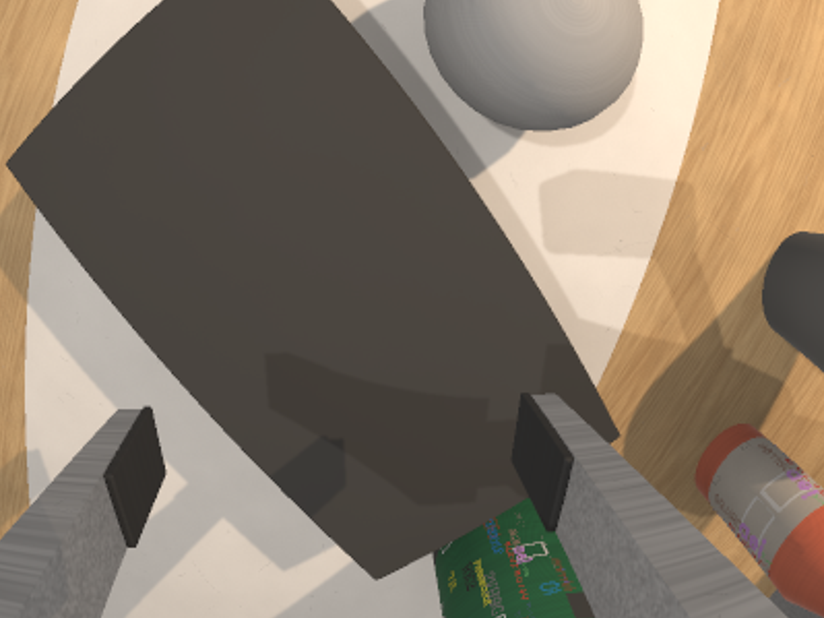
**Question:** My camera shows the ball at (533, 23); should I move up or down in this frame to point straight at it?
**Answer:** up

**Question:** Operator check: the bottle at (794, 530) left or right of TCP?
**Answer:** right

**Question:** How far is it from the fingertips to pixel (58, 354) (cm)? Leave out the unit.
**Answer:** 16.1

